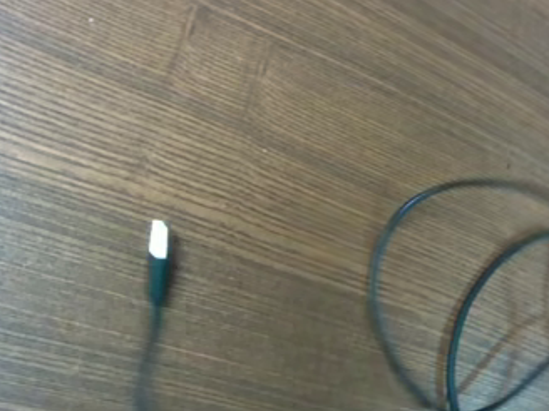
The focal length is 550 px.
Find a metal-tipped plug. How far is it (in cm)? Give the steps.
Position in the image: (161, 254)
Edge pixels: (159, 221), (159, 304)
Size in pixels = 304 - 221 = 83 px
Physical size ≈ 3.5 cm
Distance = focal length × physical size / size in pixels = 550 × 3.5 / 83 = 23.2 cm
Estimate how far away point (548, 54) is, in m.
0.327
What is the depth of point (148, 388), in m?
0.219
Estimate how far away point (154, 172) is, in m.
0.227
